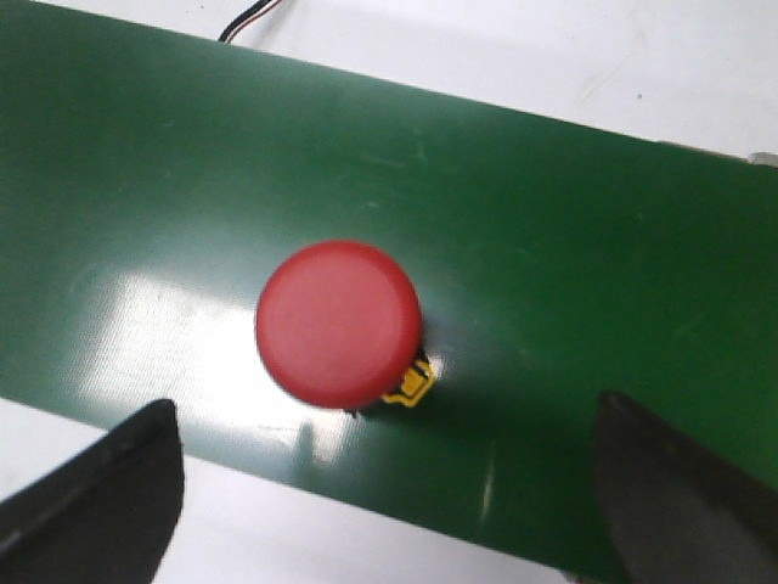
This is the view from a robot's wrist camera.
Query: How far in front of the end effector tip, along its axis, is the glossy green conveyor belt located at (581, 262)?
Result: 99 mm
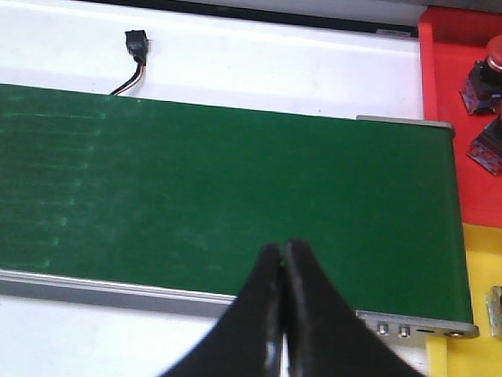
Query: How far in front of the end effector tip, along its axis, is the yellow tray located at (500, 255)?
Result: 219 mm
